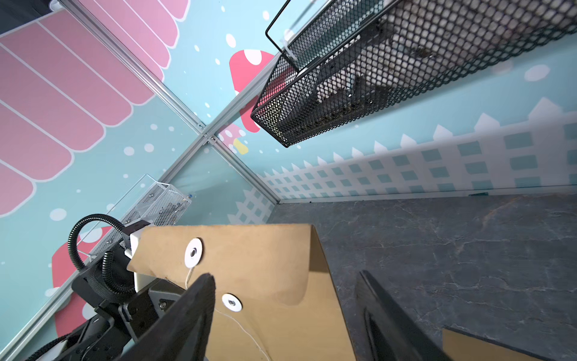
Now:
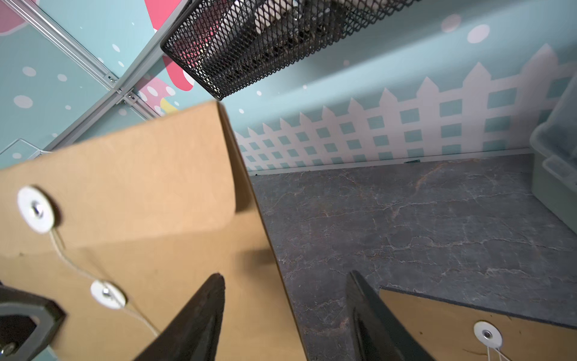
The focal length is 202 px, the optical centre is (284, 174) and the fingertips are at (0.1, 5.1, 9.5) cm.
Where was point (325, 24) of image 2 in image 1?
[371, 99]
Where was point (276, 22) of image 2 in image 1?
[333, 95]
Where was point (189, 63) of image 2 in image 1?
[267, 124]
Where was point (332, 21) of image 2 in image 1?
[377, 97]
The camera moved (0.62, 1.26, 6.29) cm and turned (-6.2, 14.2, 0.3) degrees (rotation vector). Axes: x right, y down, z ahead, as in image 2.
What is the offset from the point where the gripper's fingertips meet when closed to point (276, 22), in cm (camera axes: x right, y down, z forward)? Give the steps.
In image 1: (333, 95)
Lens distortion: small
Without the rotation = (333, 95) rotated by (6.2, -14.2, -0.3) degrees = (283, 71)
Shift in y = 71 - 22 = 49 px
Pixels from centre = 71 - 174 = -103 px
Depth = (focal length · move down - pixels from centre · move ahead) / shift = (202 · 1.26 - (-103) · 6.29) / 49 = (254.52 - (-647.87)) / 49 = 902.39 / 49 = 18.4 cm
Right of the camera ≈ -0.7 cm
Down from the camera ≈ -12.9 cm
Offset = (right, down, depth) - fingertips = (-0.7, -12.9, 18.4) - (0.1, 5.1, 9.5) = (-0.8, -18.0, 8.9) cm
Between the fingers? no
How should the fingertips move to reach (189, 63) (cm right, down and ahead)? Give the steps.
In image 1: (267, 124)
Lens distortion: small, but non-square pixels can throw off triangulation
Depth ≈ 23.3 cm
Right of the camera ≈ -10.9 cm
Down from the camera ≈ -11.9 cm
Offset = (right, down, depth) - fingertips = (-10.9, -11.9, 23.3) - (0.1, 5.1, 9.5) = (-11.0, -17.0, 13.8) cm
Between the fingers? no
